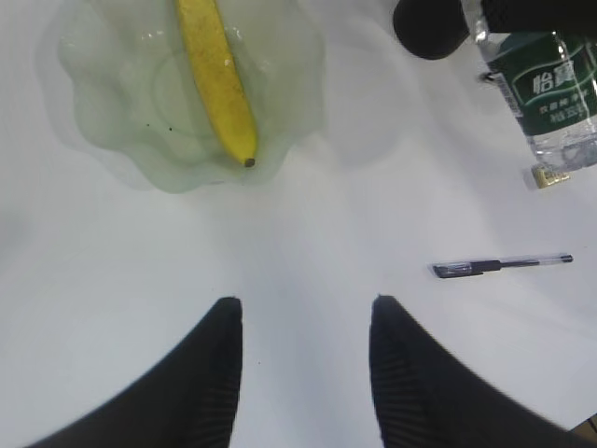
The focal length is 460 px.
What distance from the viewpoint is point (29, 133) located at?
1.300 feet

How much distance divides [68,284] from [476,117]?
42.3 cm

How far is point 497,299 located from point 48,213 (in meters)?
0.416

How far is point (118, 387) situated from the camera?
37.0cm

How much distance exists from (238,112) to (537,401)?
386mm

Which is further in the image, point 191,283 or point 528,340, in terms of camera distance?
point 528,340

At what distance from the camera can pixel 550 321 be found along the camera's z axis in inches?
17.97

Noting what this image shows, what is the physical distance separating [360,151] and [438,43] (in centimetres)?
13.6

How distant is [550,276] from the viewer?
0.466 m

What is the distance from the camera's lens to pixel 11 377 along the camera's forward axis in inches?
14.06

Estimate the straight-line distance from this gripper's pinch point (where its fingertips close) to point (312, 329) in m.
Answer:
0.298

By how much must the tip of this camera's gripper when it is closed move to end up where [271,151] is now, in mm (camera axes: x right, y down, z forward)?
(-26, -81, 275)

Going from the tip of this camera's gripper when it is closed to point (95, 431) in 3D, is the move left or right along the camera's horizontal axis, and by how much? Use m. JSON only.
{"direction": "left", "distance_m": 0.031}

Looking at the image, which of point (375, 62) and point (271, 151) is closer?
point (271, 151)

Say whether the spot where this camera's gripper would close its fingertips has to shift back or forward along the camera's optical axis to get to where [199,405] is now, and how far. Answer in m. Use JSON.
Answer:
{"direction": "back", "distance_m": 0.043}

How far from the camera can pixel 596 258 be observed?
1.578 ft

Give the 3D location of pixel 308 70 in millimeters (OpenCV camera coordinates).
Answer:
(8, -124, 413)

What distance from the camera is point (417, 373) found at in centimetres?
8.1

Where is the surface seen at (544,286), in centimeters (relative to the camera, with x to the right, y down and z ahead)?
(24.5, 7.7, 46.3)

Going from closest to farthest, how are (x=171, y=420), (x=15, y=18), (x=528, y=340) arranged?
(x=171, y=420) < (x=15, y=18) < (x=528, y=340)

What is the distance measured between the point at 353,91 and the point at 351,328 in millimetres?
233

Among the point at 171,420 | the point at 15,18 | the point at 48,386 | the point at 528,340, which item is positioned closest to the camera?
the point at 171,420

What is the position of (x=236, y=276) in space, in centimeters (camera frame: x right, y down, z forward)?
(-5.5, 6.0, 40.6)

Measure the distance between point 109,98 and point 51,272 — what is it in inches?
5.94

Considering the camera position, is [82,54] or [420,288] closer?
[82,54]

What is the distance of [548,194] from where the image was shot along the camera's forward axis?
486 mm

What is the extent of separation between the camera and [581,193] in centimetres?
49.4
